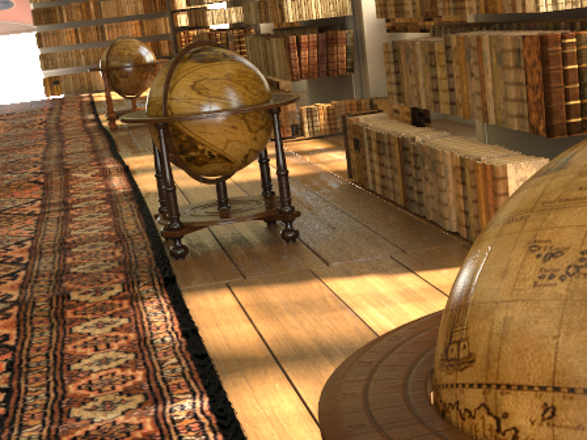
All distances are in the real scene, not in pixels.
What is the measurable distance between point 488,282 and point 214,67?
21.1 feet

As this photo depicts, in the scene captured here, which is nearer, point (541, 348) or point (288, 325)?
point (541, 348)

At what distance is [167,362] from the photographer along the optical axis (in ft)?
18.1

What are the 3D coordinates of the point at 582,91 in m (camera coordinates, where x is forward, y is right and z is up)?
(6.64, 1.66, 0.74)

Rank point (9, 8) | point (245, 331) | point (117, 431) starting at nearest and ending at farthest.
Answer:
1. point (117, 431)
2. point (245, 331)
3. point (9, 8)

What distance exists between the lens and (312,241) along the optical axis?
26.4ft

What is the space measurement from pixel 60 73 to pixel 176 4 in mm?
4036

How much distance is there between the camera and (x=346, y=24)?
1483 centimetres

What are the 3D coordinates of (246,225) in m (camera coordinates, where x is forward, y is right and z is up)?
(8.99, -0.36, -0.05)

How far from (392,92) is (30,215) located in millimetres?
3454

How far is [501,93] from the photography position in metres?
7.42

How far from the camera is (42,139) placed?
18.2m

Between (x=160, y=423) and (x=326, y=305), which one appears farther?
(x=326, y=305)

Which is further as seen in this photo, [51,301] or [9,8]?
[9,8]

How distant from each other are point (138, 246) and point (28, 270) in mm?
817

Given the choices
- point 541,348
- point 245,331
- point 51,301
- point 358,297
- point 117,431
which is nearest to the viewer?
point 541,348

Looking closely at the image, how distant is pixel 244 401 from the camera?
491 centimetres

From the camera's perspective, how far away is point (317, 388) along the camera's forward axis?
496 centimetres

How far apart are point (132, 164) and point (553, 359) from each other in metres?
12.6

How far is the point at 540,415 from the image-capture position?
1524mm

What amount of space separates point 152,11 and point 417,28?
1845 centimetres

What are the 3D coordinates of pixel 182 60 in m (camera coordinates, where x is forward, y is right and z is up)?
(8.06, -0.76, 1.09)

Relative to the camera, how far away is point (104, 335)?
242 inches
